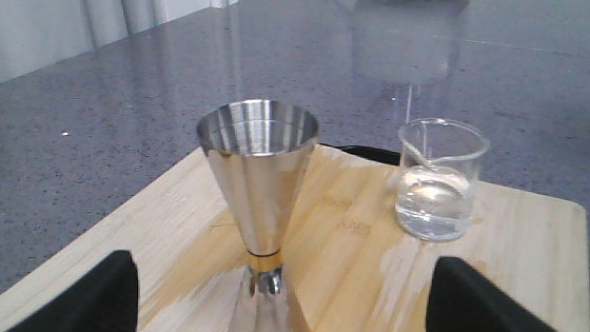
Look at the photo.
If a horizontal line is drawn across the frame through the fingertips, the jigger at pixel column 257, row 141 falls above it.
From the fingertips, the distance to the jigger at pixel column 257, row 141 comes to 98 millimetres.
